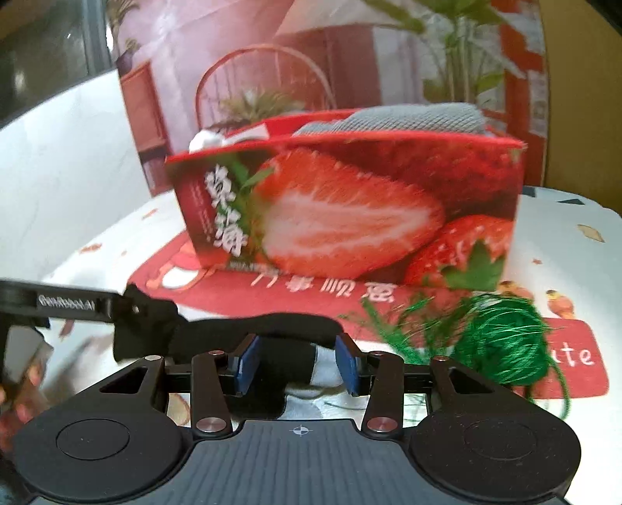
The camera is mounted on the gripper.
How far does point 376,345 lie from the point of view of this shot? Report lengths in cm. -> Somewhere near 19.8 centimetres.
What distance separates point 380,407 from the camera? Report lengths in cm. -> Looks like 6.3 centimetres.
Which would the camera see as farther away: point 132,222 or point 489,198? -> Point 132,222, I'd say.
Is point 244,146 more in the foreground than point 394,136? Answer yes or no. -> No
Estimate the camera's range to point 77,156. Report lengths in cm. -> 88.8 centimetres from the camera.
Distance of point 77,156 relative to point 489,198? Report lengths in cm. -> Just about 134.5 centimetres.
